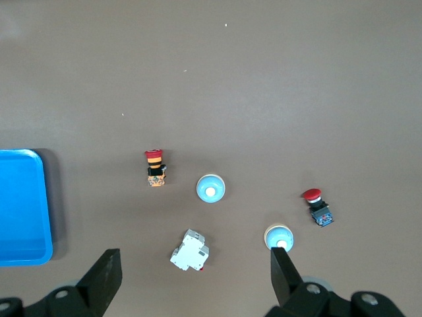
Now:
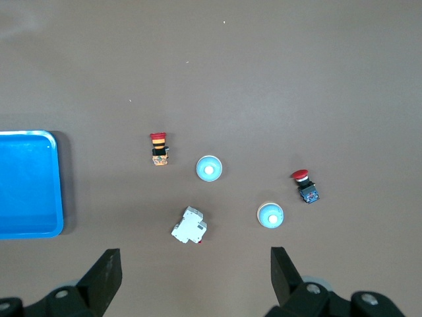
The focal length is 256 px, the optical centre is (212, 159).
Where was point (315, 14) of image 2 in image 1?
[328, 15]
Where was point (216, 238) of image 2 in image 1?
[219, 263]
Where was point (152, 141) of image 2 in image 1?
[147, 160]
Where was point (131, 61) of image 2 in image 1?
[123, 71]
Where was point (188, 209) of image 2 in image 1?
[189, 233]
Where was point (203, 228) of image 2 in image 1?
[205, 254]
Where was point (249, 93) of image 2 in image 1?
[254, 104]
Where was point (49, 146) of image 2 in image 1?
[34, 166]
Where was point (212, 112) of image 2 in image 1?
[214, 126]
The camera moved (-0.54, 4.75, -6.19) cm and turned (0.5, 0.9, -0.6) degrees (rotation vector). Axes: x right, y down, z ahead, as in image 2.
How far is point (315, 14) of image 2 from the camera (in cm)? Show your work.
Match in image 1: (328, 15)
Lens distortion: small
Without the rotation = (328, 15) rotated by (-0.5, -0.9, 0.6) degrees = (324, 20)
Shift in x = 324 - 315 = 9 px, too small to triangulate
Depth ≈ 59.8 cm
